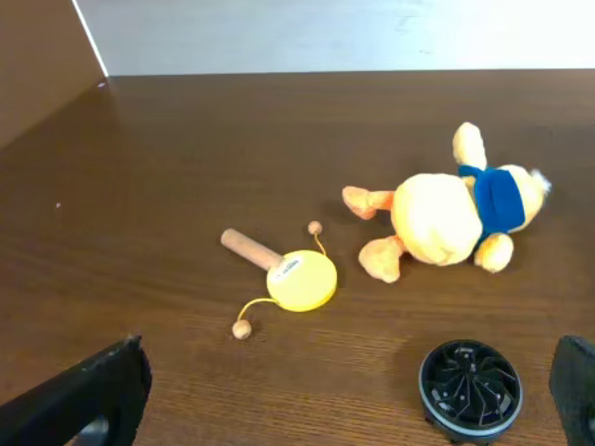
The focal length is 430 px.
If a laser pointer's dot moved from the black ribbed wheel to the rattle on a screen displaying this picture, would it travel right or left?
Left
Suppose the image is mirrored top-to-bottom; is the rattle then positioned lower in it than the black ribbed wheel?
Yes
To centre the black ribbed wheel in a zoomed-in view, which direction should the view window pan, left or right?
Right
